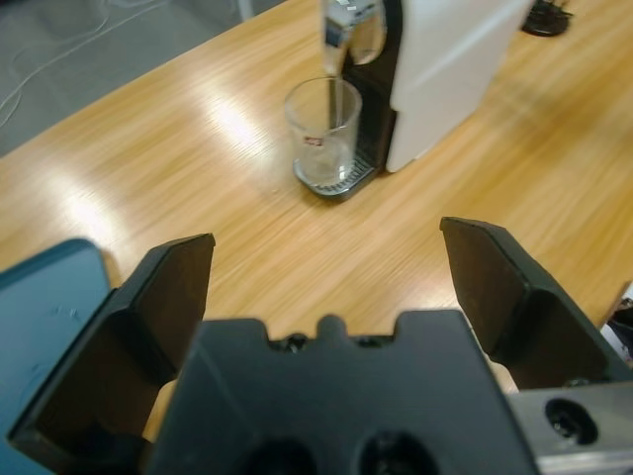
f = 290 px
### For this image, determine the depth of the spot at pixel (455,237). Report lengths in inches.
4.4 in

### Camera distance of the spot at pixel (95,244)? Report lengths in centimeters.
33.6 cm

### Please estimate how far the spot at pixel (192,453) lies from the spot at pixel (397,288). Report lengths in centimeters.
29.1 cm

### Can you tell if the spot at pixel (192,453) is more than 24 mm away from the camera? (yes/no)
Yes

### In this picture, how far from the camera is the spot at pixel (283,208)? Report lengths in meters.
0.362 m

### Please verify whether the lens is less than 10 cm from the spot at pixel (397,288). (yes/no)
No

